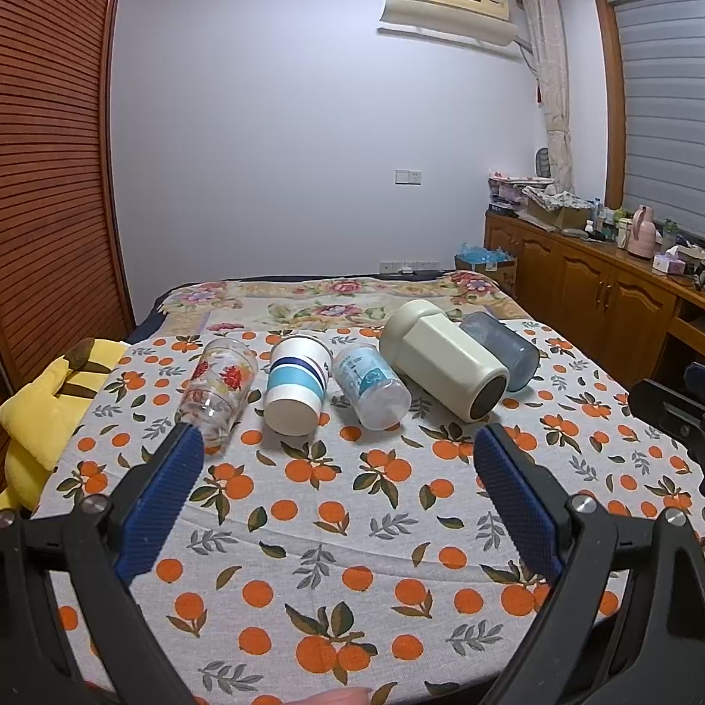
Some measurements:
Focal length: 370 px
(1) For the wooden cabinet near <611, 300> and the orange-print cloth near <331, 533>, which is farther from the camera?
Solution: the wooden cabinet
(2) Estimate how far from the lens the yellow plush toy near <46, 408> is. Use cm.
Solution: about 42.5 centimetres
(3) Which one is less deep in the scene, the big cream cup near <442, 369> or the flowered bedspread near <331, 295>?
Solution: the big cream cup
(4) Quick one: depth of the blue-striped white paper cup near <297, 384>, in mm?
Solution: about 328 millimetres
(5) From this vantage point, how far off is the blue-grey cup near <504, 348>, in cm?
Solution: about 39.2 centimetres
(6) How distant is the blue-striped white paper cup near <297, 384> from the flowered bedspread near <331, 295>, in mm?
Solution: about 1115 millimetres
